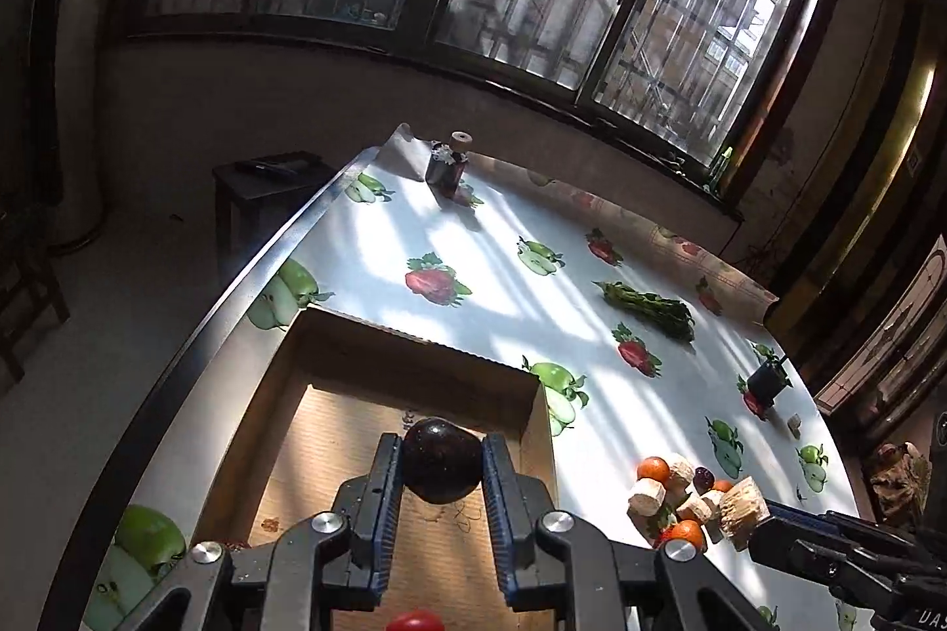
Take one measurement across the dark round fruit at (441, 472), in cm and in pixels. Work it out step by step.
Physical size ≈ 2.6 cm
Endpoints: (441, 419), (441, 504)
Apparent size = 504 - 419 = 85 px
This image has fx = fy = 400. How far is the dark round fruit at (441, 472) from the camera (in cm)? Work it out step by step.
Depth = focal length · physical size / apparent size = 400 · 2.6 / 85 = 12.2 cm
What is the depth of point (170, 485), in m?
0.192
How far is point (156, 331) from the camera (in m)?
1.104
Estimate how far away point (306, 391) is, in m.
0.290
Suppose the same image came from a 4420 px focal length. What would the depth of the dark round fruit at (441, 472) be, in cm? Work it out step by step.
Depth = focal length · physical size / apparent size = 4420 · 2.6 / 85 = 135.2 cm
